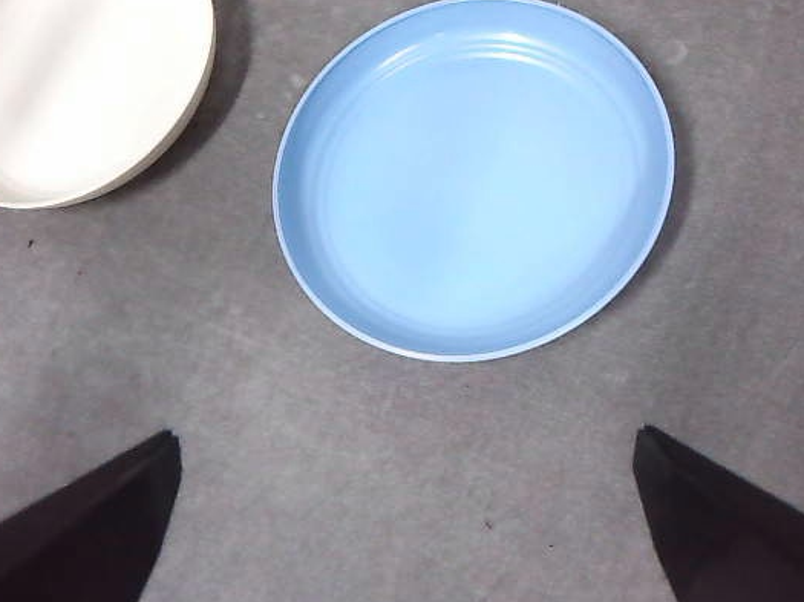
- Is the blue plate at pixel <475, 164> inside 60 cm of the manipulator's finger tips?
- Yep.
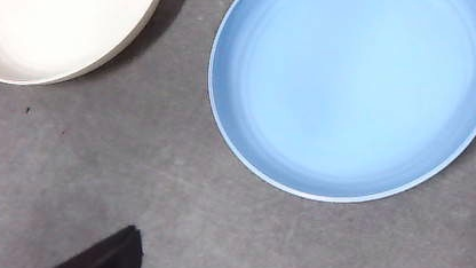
- Is the blue plate at pixel <356, 56> inside 60 cm of the manipulator's finger tips?
- Yep.
